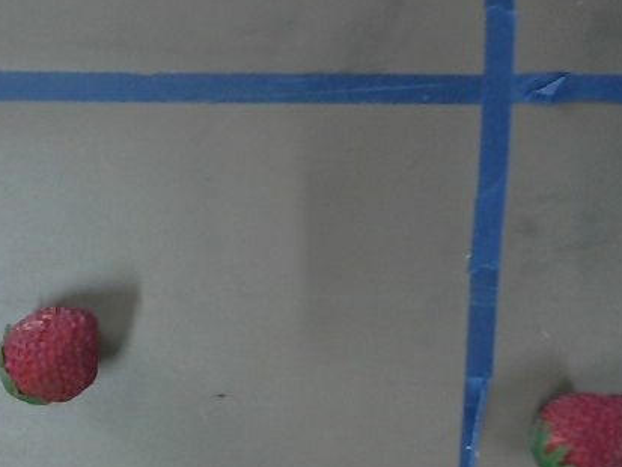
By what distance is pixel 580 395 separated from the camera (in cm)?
24.9

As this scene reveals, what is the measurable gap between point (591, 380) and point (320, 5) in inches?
6.44

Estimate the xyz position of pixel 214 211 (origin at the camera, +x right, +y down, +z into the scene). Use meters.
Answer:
(-0.033, -0.008, 0.241)

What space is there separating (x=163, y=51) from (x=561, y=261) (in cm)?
15.5

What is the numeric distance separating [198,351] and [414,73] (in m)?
0.122

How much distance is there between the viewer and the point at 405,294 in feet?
0.822

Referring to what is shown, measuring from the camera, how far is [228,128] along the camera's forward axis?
0.238 metres

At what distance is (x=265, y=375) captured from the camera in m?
0.250

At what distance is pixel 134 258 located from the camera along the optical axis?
0.241 meters

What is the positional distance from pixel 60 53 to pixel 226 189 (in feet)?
0.234

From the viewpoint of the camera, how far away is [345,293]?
0.249 meters

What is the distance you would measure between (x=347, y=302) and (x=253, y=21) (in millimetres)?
101

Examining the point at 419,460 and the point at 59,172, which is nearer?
the point at 59,172

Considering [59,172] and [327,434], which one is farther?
[327,434]

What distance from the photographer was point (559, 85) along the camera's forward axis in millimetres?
245

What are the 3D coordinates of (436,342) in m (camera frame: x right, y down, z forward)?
(0.044, 0.039, 0.254)

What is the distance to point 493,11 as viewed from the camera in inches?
9.47

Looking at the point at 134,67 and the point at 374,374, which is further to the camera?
the point at 374,374

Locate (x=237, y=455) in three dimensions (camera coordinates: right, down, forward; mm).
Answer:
(-27, 82, 253)

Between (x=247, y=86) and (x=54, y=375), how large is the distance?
11.4 centimetres

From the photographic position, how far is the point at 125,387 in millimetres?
247
